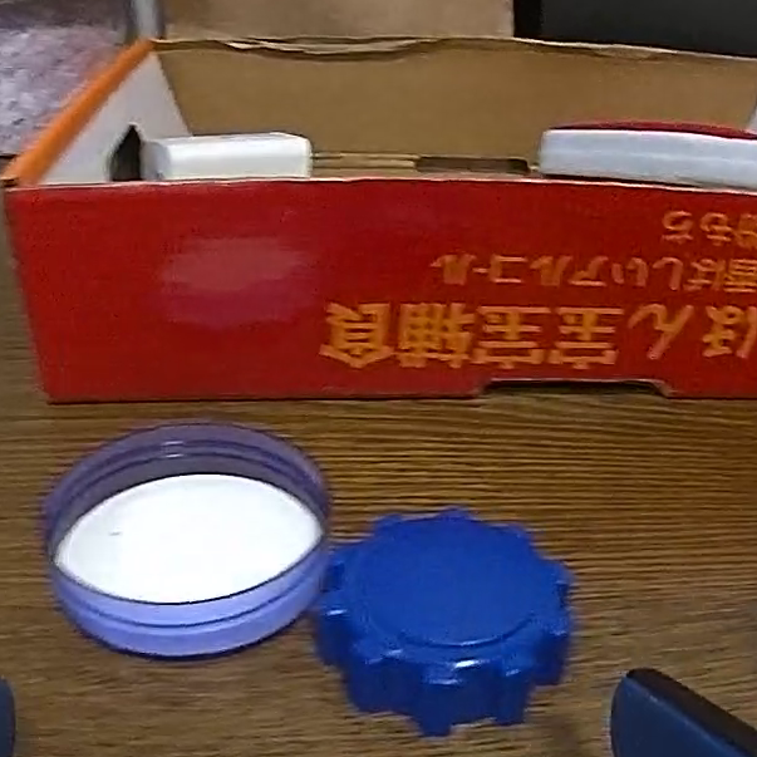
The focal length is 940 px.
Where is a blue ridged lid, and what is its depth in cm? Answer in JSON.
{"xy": [442, 615], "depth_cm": 17.8}
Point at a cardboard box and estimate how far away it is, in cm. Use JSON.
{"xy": [414, 269], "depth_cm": 24.7}
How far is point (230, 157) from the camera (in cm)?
31.2
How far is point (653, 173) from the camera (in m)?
0.337
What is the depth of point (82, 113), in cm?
30.3
